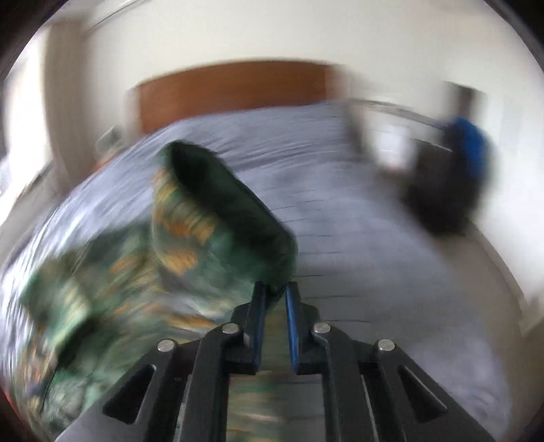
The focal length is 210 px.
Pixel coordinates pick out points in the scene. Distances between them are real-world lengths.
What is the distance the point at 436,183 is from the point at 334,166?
2.855 ft

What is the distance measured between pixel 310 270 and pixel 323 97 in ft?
5.119

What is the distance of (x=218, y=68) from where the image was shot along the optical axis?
122.3 cm

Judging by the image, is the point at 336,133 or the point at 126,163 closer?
the point at 126,163

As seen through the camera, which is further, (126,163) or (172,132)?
(172,132)

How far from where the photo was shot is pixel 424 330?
0.848 feet

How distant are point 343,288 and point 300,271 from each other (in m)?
0.086

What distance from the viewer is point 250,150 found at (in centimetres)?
100.2

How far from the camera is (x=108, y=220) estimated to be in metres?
0.518

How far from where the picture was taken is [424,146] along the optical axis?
124.9 centimetres

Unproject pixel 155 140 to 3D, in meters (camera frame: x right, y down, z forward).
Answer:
(-0.838, -0.657, 1.192)

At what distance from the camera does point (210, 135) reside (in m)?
1.201

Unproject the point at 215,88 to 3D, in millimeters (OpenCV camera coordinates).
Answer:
(-466, -1145, 1314)

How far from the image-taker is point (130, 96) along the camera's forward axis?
1.243m

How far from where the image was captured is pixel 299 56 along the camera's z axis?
1.234 metres

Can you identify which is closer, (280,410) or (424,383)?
(424,383)

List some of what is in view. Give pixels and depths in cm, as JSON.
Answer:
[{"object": "dark bag", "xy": [449, 184], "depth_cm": 102.0}, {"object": "wooden headboard", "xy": [231, 88], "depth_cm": 132.4}]

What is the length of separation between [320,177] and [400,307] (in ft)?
1.730
